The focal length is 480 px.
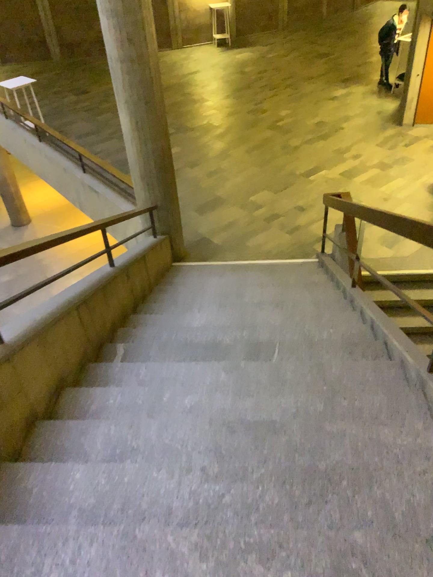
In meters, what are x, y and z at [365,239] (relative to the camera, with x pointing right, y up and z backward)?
(1.38, 0.40, -4.41)

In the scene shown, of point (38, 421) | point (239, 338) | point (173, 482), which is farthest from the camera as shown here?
point (239, 338)

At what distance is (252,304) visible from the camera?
4.33 metres

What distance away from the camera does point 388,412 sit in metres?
2.37

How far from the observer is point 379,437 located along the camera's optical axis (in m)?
2.17

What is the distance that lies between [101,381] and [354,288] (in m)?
2.47

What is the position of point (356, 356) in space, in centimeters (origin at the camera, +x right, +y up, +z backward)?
(89, -47, -303)

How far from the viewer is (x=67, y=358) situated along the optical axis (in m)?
2.79

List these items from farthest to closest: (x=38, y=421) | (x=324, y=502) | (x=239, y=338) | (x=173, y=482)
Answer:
(x=239, y=338), (x=38, y=421), (x=173, y=482), (x=324, y=502)

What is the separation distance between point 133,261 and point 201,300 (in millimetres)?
726

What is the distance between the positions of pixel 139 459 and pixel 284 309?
2363 mm

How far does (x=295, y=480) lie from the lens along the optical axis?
1875mm

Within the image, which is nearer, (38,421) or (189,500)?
(189,500)

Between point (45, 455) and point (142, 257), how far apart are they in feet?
9.09

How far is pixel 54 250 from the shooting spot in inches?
117

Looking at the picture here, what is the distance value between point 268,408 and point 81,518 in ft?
3.50

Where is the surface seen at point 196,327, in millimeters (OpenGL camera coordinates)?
(-153, -353, -3805)

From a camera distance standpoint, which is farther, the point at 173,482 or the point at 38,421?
the point at 38,421

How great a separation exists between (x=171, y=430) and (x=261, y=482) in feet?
1.86

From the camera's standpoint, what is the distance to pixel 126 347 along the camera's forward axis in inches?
135

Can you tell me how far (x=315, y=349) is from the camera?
3.19m

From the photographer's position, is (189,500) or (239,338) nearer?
(189,500)

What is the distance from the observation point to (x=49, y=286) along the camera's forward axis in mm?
2957
